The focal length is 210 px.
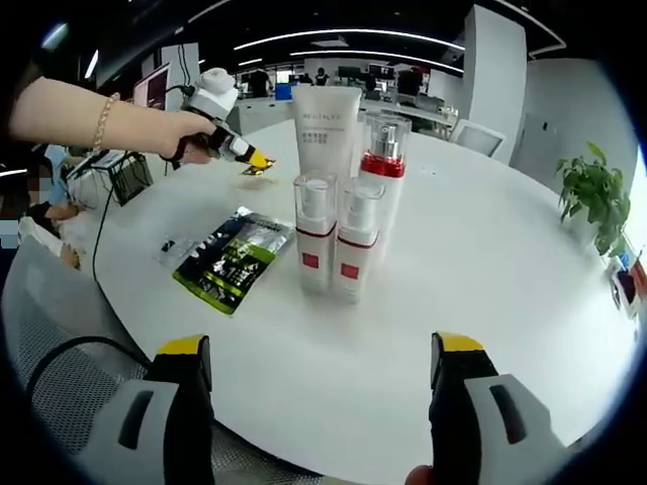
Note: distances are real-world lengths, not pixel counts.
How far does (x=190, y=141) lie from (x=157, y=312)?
0.246m

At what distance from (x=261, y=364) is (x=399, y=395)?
0.400ft

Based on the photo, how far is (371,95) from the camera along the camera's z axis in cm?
310.8

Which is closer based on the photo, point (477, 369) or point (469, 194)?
point (477, 369)

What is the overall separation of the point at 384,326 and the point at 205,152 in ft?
1.125

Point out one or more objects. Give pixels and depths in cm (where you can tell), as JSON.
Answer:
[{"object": "tall white tube", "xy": [327, 122], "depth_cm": 15.8}, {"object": "gold sachet", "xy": [254, 169]}, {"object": "taller pump bottle", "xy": [381, 174], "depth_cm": 16.3}]

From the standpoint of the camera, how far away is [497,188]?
18.39 inches

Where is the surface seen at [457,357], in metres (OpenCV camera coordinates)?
(0.064, 0.054, 0.075)

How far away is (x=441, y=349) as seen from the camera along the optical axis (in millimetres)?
85

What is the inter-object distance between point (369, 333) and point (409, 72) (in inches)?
181.16

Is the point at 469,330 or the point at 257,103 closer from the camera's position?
the point at 469,330

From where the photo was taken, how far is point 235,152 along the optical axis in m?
0.282

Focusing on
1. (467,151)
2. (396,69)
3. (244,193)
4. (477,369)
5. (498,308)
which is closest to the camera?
(477,369)

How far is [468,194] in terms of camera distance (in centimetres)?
40.7

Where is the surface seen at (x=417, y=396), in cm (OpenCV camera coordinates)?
(8.2, 13.0, 13.3)

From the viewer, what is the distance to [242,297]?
211mm

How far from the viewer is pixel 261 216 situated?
319 mm

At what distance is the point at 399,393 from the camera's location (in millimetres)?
138
